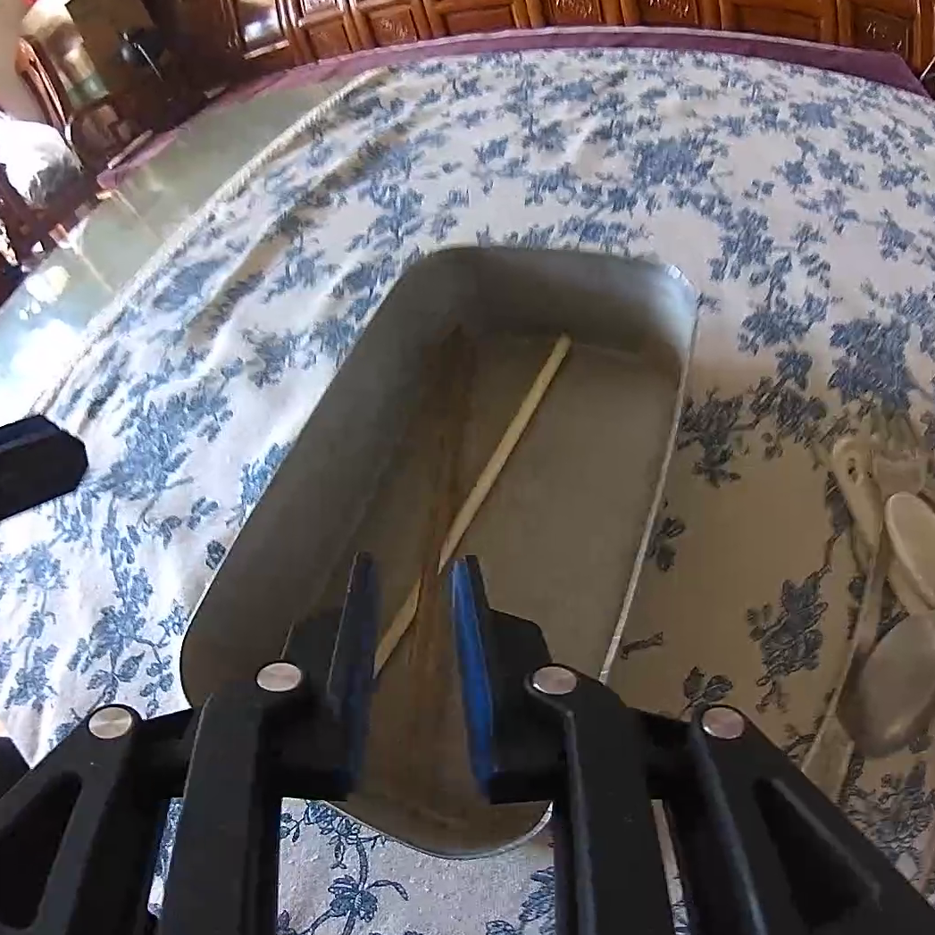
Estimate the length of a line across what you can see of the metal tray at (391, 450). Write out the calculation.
Actual size ≈ 13.1 cm
Opposite edges: (293, 447), (633, 596)
Size in the image = √((633 − 293)² + (596 − 447)²) = 371 px
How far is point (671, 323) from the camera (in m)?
0.199
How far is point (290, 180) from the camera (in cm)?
47.3
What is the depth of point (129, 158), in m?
1.280
